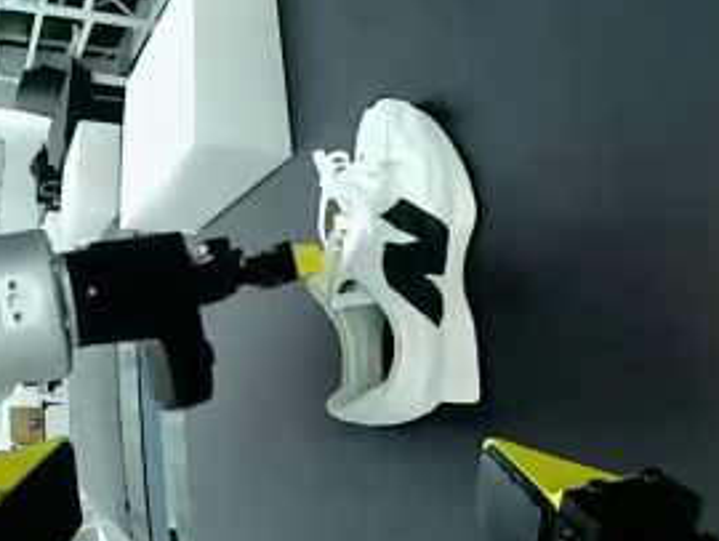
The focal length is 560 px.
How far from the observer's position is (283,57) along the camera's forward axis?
2.470 feet

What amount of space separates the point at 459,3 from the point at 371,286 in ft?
0.93

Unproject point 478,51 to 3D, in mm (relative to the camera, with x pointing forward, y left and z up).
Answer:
(468, -111, 193)

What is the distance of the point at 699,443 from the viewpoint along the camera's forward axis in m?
0.30

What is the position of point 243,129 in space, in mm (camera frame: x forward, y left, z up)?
(685, 145, 180)

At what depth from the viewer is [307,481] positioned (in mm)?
663

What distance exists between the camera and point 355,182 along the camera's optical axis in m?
0.46

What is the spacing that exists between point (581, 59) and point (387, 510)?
454 mm

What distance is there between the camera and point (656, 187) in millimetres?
337

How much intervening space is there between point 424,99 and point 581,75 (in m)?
0.18

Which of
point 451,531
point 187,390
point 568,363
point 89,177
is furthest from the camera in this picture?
point 89,177

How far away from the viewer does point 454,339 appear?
446 mm

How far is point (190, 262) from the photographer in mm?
339

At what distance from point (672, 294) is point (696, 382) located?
0.194ft

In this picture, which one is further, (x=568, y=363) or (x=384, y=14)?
(x=384, y=14)

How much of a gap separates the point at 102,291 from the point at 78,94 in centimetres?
370.1

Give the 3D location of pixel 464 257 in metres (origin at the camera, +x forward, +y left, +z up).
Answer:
(0.478, -0.091, 0.011)

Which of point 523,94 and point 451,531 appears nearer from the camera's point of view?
point 523,94

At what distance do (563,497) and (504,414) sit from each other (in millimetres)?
373

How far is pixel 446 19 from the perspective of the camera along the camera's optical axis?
49.7 cm

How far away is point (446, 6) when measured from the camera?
1.635 feet

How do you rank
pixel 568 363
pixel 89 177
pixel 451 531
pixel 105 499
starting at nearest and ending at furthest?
pixel 568 363 < pixel 451 531 < pixel 89 177 < pixel 105 499

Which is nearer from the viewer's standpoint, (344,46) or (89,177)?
(344,46)
